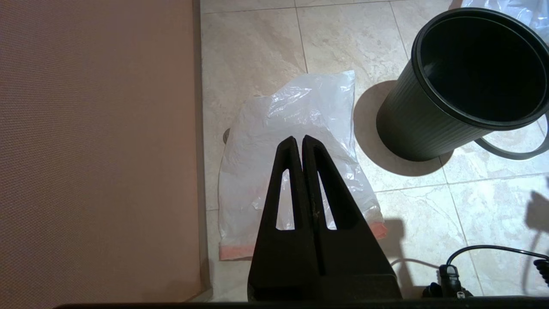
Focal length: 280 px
Find the distance between point x=175, y=129 and the camera. Measure in inches. Reply in plain English.
The depth is 20.4 inches.
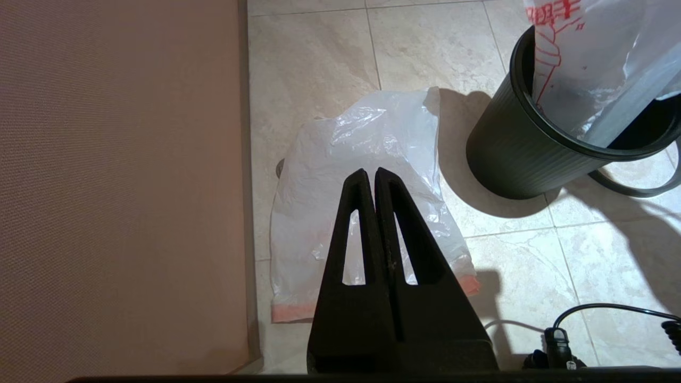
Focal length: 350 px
Find the distance between point x=214, y=23 and the camera. Measure in inches. Reply in plain English.
The depth is 22.4 inches.
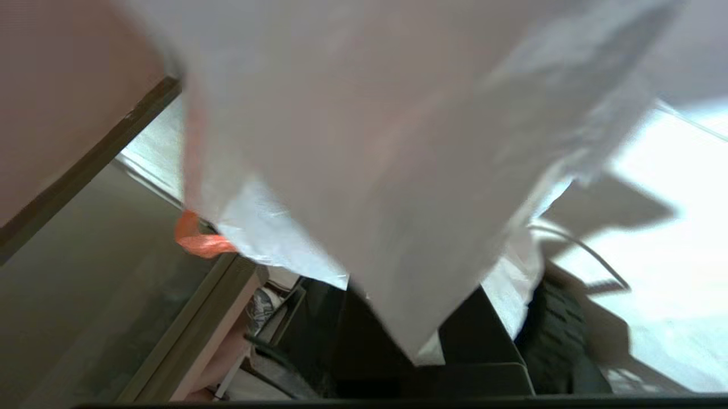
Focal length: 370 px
Find the distance between point x=227, y=282 and the camera. Measure in inches. Reply in plain English.
The depth is 43.2 inches.
